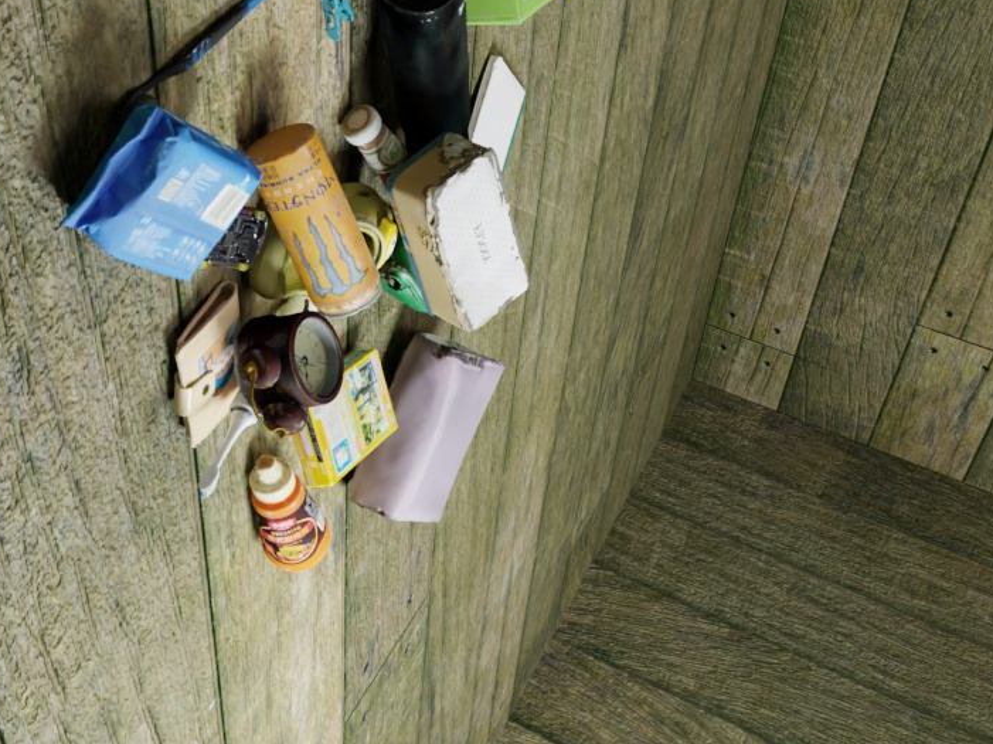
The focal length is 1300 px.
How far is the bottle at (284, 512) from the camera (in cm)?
120.7
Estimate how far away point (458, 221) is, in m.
1.104
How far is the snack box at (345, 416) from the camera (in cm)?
124.4
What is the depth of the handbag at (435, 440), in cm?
142.6
